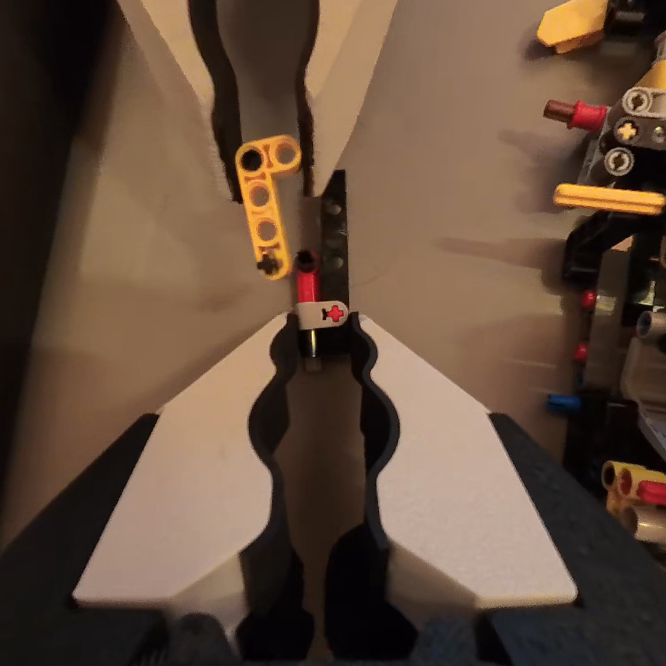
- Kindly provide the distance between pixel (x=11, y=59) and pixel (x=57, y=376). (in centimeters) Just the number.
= 9.6
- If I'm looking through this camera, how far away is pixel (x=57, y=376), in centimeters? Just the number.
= 16.0
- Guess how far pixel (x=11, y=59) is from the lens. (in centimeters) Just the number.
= 15.0
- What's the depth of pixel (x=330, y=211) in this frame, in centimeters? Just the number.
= 15.0
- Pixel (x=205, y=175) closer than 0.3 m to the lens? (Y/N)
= Y
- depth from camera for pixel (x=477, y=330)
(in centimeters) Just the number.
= 15.4
